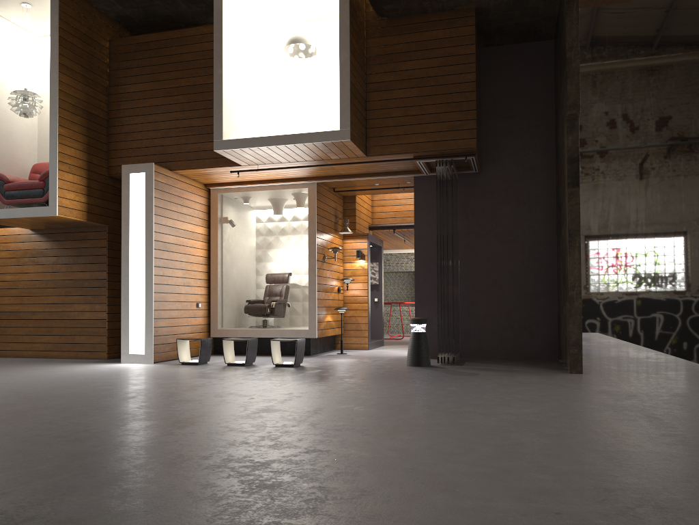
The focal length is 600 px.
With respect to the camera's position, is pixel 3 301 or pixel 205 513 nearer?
pixel 205 513

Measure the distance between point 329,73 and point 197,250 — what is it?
3.74m

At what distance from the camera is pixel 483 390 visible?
19.9 feet

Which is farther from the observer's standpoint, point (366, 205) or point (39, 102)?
point (366, 205)

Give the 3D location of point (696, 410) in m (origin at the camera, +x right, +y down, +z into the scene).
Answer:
(2.78, 0.94, 4.85)

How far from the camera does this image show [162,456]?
3.42 metres

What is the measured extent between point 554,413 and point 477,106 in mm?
5512

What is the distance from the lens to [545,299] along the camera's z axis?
956 cm

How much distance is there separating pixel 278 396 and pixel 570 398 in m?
2.70

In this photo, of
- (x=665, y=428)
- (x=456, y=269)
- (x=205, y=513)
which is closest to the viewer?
(x=205, y=513)

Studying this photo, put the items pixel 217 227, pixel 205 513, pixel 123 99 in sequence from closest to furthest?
pixel 205 513
pixel 123 99
pixel 217 227

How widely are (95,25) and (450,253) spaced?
681 centimetres

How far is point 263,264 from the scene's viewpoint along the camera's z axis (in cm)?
1249

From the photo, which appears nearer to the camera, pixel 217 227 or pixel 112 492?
pixel 112 492

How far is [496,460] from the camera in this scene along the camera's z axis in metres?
3.30

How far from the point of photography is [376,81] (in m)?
8.91

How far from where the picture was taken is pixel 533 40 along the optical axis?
9.64 m

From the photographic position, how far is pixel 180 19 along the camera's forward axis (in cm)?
1028

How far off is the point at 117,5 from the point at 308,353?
6.52 m

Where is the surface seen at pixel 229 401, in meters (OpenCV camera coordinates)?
(-1.08, 0.98, 5.44)

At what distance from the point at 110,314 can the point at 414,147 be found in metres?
5.67

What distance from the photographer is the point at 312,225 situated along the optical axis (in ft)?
34.3

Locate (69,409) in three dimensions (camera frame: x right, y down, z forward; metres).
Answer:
(-2.35, 0.98, 5.08)
